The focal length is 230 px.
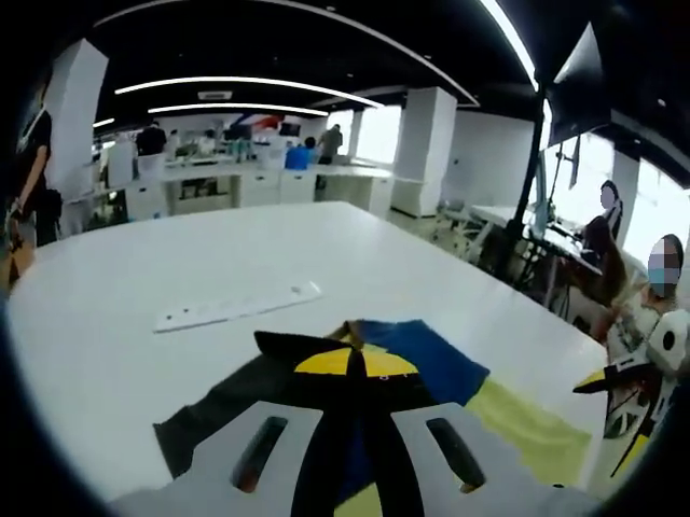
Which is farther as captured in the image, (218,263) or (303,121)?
(303,121)

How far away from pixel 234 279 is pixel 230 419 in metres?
0.277

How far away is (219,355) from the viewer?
0.761 feet

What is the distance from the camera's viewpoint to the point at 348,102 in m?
5.293

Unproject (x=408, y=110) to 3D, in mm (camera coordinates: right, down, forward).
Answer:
(1033, -2785, 3743)

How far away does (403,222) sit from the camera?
3719mm

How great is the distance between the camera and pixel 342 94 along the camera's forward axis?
14.286 ft

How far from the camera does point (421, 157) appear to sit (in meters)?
3.749

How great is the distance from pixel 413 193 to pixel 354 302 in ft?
12.440

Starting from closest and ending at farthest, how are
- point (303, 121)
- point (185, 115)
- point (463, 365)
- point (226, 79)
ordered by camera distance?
1. point (463, 365)
2. point (226, 79)
3. point (185, 115)
4. point (303, 121)

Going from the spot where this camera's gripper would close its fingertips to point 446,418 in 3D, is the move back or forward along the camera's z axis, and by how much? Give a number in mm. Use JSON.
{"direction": "back", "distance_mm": 72}

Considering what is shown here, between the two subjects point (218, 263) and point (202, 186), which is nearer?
point (218, 263)

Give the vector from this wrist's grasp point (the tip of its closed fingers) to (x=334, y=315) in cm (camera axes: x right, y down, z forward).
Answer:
(-2.9, 4.6, 22.6)

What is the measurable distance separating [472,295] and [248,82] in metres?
5.914

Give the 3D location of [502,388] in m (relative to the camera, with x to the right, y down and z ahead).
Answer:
(0.203, 0.185, 0.225)

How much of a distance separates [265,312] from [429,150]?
4062mm

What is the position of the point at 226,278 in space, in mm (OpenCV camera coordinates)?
(-243, 47, 385)

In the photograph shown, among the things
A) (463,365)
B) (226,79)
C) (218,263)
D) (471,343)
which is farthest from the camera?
(226,79)

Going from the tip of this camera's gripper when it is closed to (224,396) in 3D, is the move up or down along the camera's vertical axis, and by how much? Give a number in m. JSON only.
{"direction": "down", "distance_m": 0.102}

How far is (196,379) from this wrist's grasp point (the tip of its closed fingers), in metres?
0.216

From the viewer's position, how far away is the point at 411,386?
75 mm

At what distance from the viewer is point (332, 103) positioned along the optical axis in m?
5.435

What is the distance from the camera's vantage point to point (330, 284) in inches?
16.73

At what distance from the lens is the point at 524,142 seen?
3141 millimetres

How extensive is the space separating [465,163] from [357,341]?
16.285ft

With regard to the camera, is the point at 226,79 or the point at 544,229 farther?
the point at 226,79

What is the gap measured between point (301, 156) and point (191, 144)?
12.482 feet
